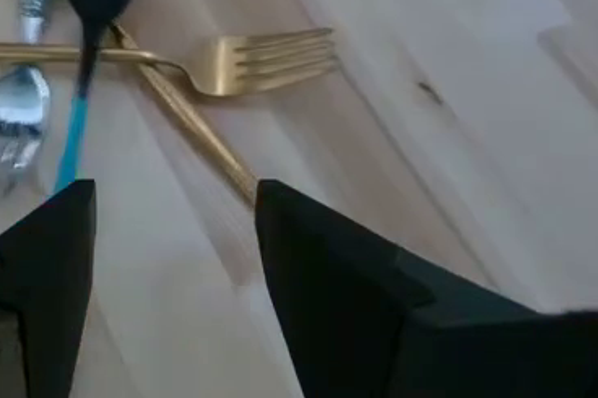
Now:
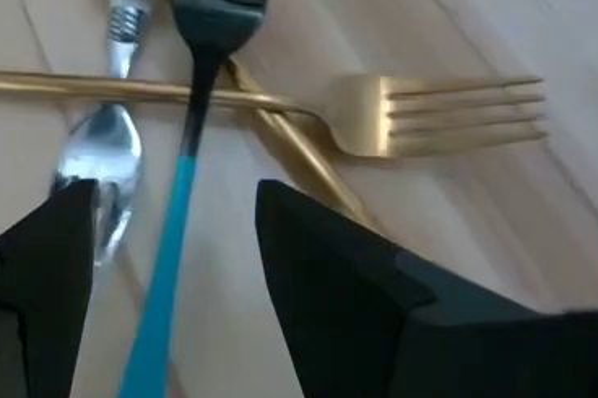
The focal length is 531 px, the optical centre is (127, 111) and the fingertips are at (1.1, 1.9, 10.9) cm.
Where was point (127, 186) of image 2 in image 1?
[37, 127]
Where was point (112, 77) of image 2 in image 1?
[24, 43]
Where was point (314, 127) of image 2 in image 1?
[178, 75]
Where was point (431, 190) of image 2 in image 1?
[269, 122]
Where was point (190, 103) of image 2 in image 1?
[81, 58]
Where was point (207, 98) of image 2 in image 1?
[94, 54]
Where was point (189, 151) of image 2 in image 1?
[80, 95]
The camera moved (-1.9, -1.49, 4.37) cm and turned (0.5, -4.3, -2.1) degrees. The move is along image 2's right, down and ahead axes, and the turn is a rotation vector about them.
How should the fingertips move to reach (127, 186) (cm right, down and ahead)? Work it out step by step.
In image 1: (37, 127)
Lens distortion: small
With the camera's turn undone = (37, 127) rotated by (-0.5, 4.3, 2.1) degrees = (77, 129)
Disparity in y = 129 - 186 = -57 px
Pixels from centre = 129 - 111 = 18 px
Depth = (focal length * move down - pixels from centre * move ahead) / disparity = (531 * (-1.49) - 18 * 4.37) / (-57) = (-791.19 - 78.66) / (-57) = -869.85 / (-57) = 15.3 cm
Right of the camera = (x - centre x) * depth / focal length = (127 - 127) * 15.3 / 531 = 0.0 cm
Down from the camera = (y - centre y) * depth / focal length = (186 - 111) * 15.3 / 531 = 2.2 cm
From the fingertips = (right, down, depth) - fingertips = (0.0, 2.2, 15.3) - (1.1, 1.9, 10.9) = (-1.1, 0.3, 4.4) cm
If I closed now, would that point be between the fingertips? no
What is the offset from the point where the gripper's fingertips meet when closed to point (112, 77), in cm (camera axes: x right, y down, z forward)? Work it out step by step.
In image 1: (24, 43)
Lens distortion: small
With the camera's turn undone = (24, 43) rotated by (-0.5, 4.3, 2.1) degrees = (67, 45)
Disparity in x = 67 - 112 = -45 px
Pixels from centre = 67 - 127 = -60 px
Depth = (focal length * move right - pixels from centre * move ahead) / disparity = (531 * (-1.9) - (-60) * 4.37) / (-45) = (-1008.9 - (-262.2)) / (-45) = -746.7 / (-45) = 16.6 cm
Right of the camera = (x - centre x) * depth / focal length = (112 - 127) * 16.6 / 531 = -0.5 cm
Down from the camera = (y - centre y) * depth / focal length = (77 - 111) * 16.6 / 531 = -1.1 cm
From the fingertips = (right, down, depth) - fingertips = (-0.5, -1.1, 16.6) - (1.1, 1.9, 10.9) = (-1.6, -3.0, 5.7) cm
If I closed now, would that point be between the fingertips? no
